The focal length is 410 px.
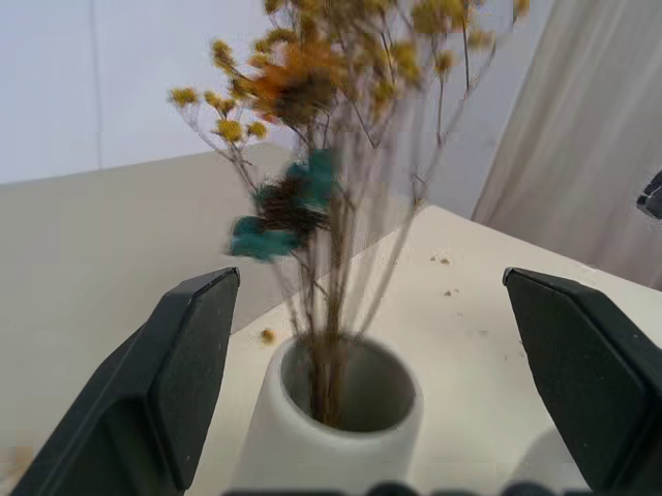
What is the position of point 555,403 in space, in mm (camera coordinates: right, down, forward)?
(45, 31, 81)

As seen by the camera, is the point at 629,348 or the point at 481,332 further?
the point at 481,332

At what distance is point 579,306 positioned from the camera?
2.97 inches

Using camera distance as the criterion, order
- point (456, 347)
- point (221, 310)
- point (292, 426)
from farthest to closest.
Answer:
point (456, 347), point (292, 426), point (221, 310)

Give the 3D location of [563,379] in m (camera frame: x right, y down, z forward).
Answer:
(0.045, 0.025, 0.079)

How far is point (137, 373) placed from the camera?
0.06 metres

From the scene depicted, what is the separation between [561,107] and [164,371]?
1.63 meters

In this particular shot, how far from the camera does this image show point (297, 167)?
141 mm

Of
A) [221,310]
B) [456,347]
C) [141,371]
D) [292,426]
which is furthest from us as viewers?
[456,347]

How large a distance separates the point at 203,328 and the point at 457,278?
49.3 cm

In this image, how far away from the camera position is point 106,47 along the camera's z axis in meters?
0.52

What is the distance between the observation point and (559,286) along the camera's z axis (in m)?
0.08

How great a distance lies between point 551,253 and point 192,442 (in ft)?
2.41

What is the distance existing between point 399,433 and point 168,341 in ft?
0.35

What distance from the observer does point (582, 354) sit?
0.07 metres

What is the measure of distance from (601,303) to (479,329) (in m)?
0.39

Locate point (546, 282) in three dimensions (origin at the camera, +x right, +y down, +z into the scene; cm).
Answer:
(4.6, 0.7, 8.7)

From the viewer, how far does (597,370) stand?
0.07m

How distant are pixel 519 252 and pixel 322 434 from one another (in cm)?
61.4

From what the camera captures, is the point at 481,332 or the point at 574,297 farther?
the point at 481,332

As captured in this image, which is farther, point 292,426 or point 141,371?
point 292,426

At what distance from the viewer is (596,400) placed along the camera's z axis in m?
0.07

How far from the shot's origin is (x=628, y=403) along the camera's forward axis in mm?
63
